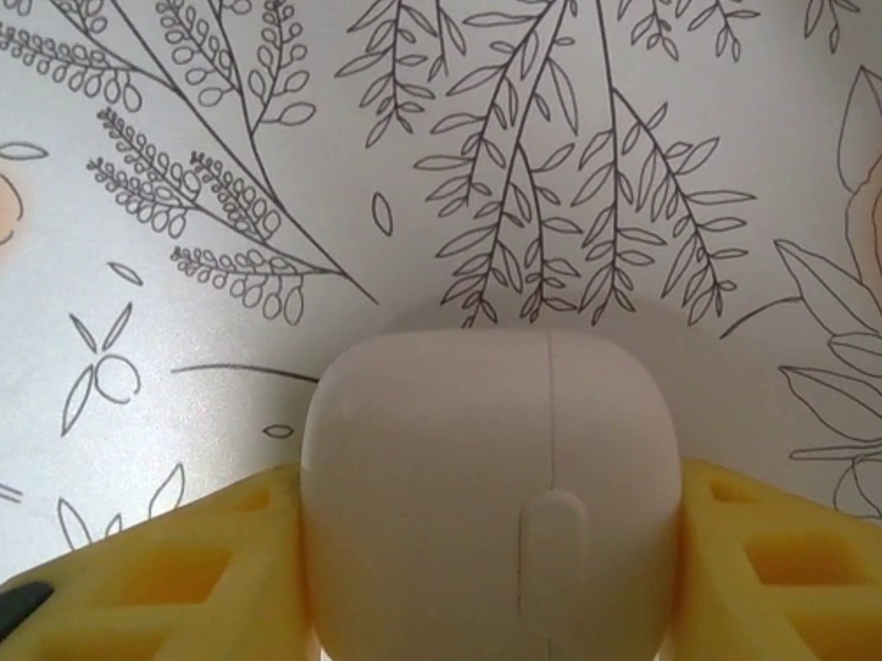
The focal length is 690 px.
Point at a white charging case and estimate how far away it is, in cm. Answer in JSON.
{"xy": [493, 472], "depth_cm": 7.4}
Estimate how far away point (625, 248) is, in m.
0.092
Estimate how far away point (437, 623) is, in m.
0.075
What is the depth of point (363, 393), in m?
0.077
